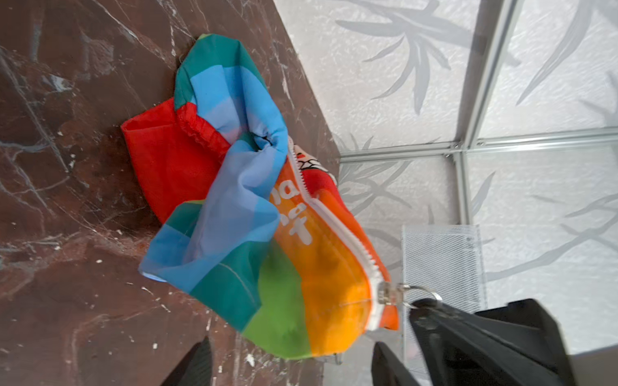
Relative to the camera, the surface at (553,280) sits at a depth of 27.9 inches.
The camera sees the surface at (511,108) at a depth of 29.3 inches.
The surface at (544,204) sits 30.4 inches from the camera.
